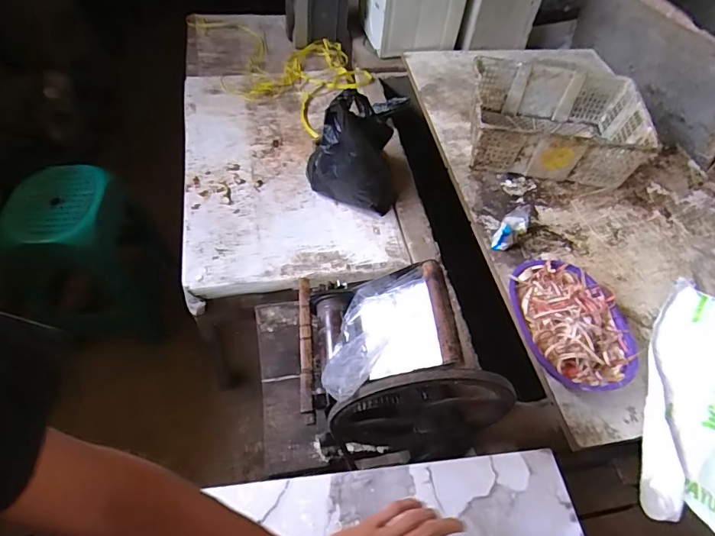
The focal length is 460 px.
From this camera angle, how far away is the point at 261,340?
3.097 feet

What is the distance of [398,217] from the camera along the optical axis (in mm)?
1211

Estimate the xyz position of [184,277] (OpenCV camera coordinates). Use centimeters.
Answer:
(-39.7, 2.2, 104.7)

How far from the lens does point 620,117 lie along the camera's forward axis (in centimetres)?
135.6

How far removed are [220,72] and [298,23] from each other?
38.6cm

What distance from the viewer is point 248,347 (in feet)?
4.985

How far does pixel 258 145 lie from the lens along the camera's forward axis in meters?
1.362

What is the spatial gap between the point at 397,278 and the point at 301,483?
0.324 m

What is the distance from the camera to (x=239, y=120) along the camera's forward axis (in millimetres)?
1411

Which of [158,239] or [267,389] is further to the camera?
[158,239]

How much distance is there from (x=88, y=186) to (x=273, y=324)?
73.5 cm

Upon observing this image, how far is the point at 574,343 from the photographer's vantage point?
2.858 ft

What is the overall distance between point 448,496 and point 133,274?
1551 millimetres

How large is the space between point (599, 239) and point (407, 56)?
3.102 feet

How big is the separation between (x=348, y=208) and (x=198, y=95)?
2.202 feet

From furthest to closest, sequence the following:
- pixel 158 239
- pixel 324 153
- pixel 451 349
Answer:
1. pixel 158 239
2. pixel 324 153
3. pixel 451 349

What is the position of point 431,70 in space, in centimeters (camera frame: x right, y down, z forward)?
(25.5, -67.7, 156.5)

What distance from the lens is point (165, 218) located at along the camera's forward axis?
5.394ft

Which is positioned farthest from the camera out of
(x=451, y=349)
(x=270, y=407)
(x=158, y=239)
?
(x=158, y=239)

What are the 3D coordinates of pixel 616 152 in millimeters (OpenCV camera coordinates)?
(689, -307, 1213)

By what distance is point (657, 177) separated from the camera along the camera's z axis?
4.383 ft

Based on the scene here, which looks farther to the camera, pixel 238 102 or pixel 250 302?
pixel 238 102

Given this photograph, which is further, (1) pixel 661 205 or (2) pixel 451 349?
(1) pixel 661 205
